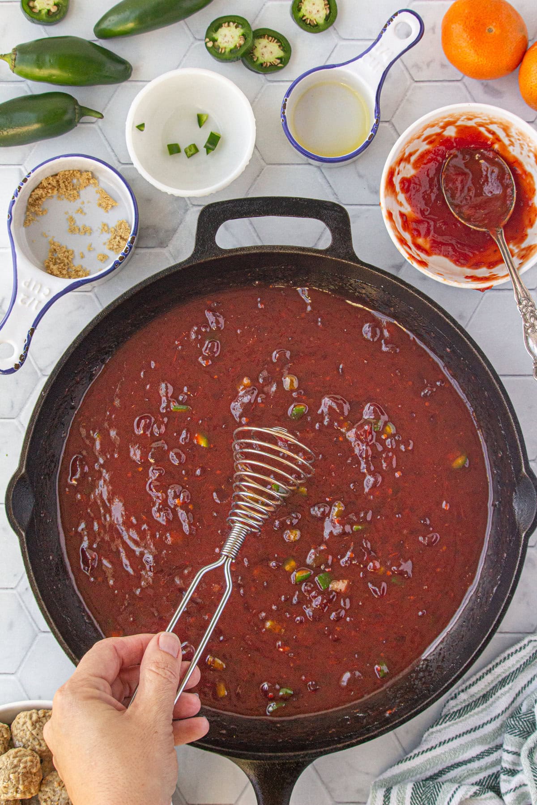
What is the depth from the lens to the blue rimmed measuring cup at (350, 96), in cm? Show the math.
Edges: (400, 9), (326, 164)
Physical size across the line of sight ≈ 11.1 cm
Size in pixels = √((400 − 326)² + (164 − 9)²) = 172 px
Focal length ≈ 1260 px
Distance = focal length × physical size / size in pixels = 1260 × 11.1 / 172 = 81.3 cm
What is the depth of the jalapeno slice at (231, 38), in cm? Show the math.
Edges: (204, 38), (253, 38)
Physical size across the line of sight ≈ 3.1 cm
Size in pixels = 253 − 204 = 49 px
Distance = focal length × physical size / size in pixels = 1260 × 3.1 / 49 = 79.7 cm
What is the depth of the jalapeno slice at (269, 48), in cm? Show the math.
Edges: (276, 31), (258, 73)
Physical size across the line of sight ≈ 3.0 cm
Size in pixels = √((276 − 258)² + (73 − 31)²) = 46 px
Distance = focal length × physical size / size in pixels = 1260 × 3.0 / 46 = 82.2 cm
